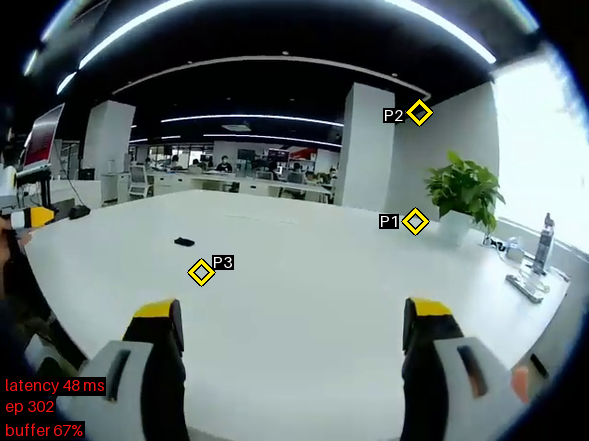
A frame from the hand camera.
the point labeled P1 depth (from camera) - 979 mm
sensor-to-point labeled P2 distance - 2605 mm
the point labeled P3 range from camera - 258 mm
